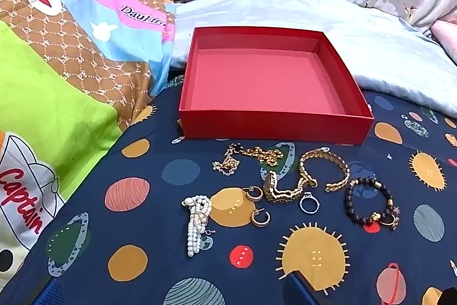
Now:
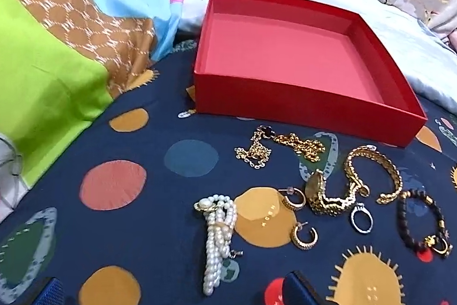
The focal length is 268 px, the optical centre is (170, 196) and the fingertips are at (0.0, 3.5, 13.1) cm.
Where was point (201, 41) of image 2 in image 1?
[186, 80]
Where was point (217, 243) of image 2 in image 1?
[195, 224]
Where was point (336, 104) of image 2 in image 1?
[294, 120]
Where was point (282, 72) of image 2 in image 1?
[251, 99]
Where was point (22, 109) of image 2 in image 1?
[58, 145]
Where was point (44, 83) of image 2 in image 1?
[71, 124]
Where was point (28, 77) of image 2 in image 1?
[60, 121]
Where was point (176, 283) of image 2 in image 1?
[171, 253]
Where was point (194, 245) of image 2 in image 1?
[183, 228]
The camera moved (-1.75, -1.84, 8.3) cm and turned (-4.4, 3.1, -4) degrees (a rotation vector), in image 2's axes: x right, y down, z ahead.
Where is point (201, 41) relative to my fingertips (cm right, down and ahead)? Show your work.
Same point in image 1: (186, 80)
Lens distortion: too large to triangulate
Depth by eye ≈ 22.5 cm
Right of the camera ≈ 3.0 cm
Down from the camera ≈ -14.8 cm
Offset = (right, down, depth) - fingertips = (3.0, -14.8, 22.5) - (0.0, 3.5, 13.1) = (3.0, -18.3, 9.4) cm
Is that point where the fingertips would close? no
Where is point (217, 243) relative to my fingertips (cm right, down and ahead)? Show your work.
Same point in image 1: (195, 224)
Lens distortion: small
Without the rotation = (195, 224) rotated by (4.4, -3.1, 4) degrees = (179, 204)
Shift in y = 204 - 243 = -39 px
Pixels from centre = 204 - 196 = 8 px
Depth = (focal length * move down - pixels from centre * move ahead) / shift = (268 * (-1.84) - 8 * 8.3) / (-39) = (-493.12 - 66.4) / (-39) = -559.52 / (-39) = 14.3 cm
Right of the camera = (x - centre x) * depth / focal length = (217 - 170) * 14.3 / 268 = 2.5 cm
Down from the camera = (y - centre y) * depth / focal length = (243 - 196) * 14.3 / 268 = 2.5 cm
Offset = (right, down, depth) - fingertips = (2.5, 2.5, 14.3) - (0.0, 3.5, 13.1) = (2.5, -1.0, 1.2) cm
Is that point where the fingertips would close? maybe
